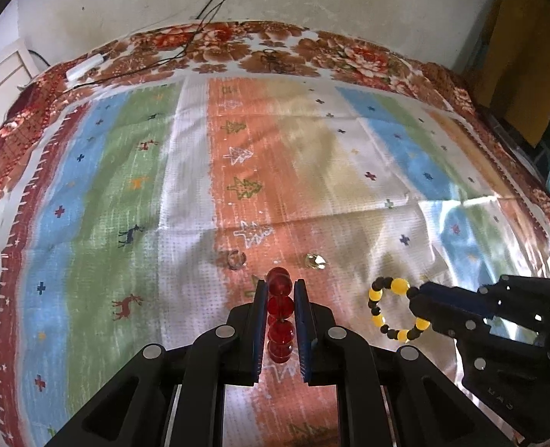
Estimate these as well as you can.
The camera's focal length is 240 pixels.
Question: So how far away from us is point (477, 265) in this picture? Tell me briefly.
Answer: Roughly 27.5cm.

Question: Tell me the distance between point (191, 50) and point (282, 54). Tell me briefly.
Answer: Around 27.6cm, point to point.

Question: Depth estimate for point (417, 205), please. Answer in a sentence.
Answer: The depth is 31.1cm.

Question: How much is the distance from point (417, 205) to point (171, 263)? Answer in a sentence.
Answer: I get 34.0cm.

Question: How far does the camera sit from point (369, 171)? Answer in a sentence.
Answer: It's about 34.2cm away.

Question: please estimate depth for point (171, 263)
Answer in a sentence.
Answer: It's about 22.0cm away.

